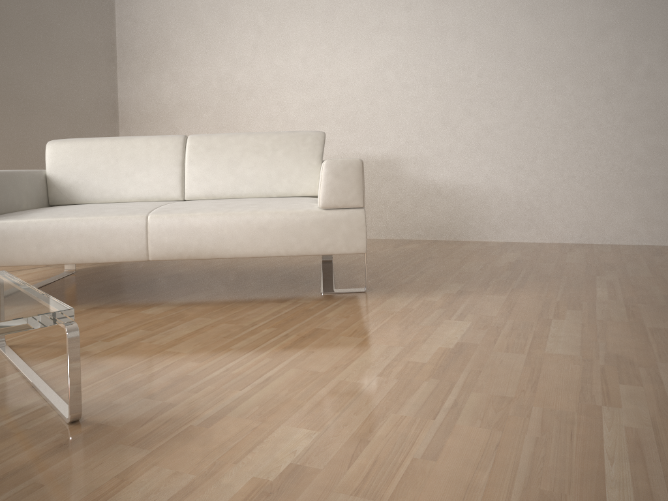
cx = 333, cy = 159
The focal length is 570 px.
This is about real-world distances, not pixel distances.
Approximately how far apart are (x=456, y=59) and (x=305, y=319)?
8.02ft

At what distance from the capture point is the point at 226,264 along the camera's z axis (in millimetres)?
3283

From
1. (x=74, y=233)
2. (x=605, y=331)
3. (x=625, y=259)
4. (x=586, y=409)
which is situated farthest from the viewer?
(x=625, y=259)

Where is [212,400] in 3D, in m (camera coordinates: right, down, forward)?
(-0.29, 0.58, 1.37)

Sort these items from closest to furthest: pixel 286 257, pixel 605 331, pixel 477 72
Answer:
pixel 605 331 < pixel 286 257 < pixel 477 72

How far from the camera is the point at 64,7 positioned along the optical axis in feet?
15.4

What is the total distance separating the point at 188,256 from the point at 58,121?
289 centimetres

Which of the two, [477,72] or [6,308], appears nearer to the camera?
[6,308]

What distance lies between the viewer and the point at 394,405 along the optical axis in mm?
1308

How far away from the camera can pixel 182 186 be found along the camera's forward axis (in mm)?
2919

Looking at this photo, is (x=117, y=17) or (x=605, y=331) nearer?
(x=605, y=331)

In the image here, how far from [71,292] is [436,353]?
5.98 ft

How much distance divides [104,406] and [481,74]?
3.16 m

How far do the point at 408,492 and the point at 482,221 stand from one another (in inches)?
119

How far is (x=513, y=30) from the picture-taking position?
12.4 feet

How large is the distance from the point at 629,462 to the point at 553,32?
10.2 feet

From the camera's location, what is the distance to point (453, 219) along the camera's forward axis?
3945 millimetres

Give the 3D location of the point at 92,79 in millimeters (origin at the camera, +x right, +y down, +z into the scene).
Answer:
(-2082, -688, 4921)

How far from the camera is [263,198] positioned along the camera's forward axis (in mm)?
2770

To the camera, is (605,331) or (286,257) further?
(286,257)

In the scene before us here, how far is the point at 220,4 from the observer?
15.5 ft

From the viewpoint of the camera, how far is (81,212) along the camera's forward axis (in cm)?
238

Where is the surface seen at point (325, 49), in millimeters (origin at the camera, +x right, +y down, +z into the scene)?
(-62, -833, 4330)
